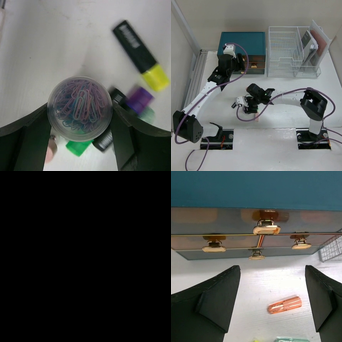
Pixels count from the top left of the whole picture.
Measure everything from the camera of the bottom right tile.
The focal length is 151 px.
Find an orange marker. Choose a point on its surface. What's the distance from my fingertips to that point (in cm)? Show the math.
Where the fingertips would meet: pixel (271, 268), depth ≈ 14.9 cm
Orange marker: pixel (284, 305), depth ≈ 36.7 cm
Ahead = object depth − fingertip depth = 36.7 − 14.9 = 21.8 cm
Right of the fingertips ≈ 2.3 cm
Down from the fingertips ≈ 11.5 cm
Total distance = √(ahead² + right² + down²) = √(21.8² + 2.3² + 11.5²) = 24.8 cm
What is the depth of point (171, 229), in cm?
20.6
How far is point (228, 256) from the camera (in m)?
0.361
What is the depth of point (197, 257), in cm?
34.4
